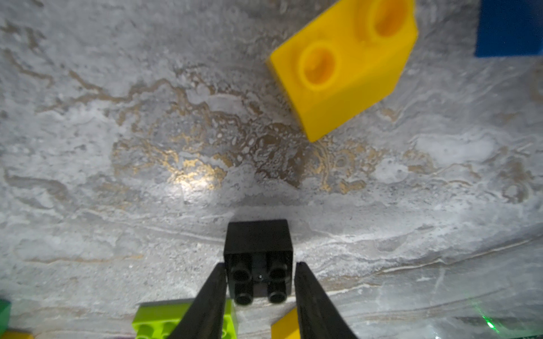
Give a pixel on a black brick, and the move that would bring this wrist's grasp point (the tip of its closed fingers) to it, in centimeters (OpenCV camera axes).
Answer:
(258, 249), offset (-0.3, -1.5, -0.9)

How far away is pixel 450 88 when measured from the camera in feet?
0.256

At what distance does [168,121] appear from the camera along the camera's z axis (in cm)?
7.9

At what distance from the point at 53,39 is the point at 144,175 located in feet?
0.178

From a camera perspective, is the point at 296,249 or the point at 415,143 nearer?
the point at 415,143

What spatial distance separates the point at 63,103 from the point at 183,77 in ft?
0.162

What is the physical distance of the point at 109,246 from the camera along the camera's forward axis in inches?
4.16

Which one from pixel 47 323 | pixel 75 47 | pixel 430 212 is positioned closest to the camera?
pixel 75 47

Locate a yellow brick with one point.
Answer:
[344,67]

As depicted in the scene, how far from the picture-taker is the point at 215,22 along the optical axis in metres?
0.066

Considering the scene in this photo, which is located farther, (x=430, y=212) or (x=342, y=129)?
(x=430, y=212)

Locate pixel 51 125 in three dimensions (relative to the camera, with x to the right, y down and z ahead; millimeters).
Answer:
(-88, -15, 78)

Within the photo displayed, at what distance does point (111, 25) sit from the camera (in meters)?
0.065

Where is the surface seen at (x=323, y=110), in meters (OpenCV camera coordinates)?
(0.018, -0.015, 0.056)

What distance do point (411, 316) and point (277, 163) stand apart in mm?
162

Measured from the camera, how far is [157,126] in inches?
3.15

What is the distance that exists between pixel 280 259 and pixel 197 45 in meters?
0.087

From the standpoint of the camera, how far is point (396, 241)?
11.2 cm

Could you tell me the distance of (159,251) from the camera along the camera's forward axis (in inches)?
4.26
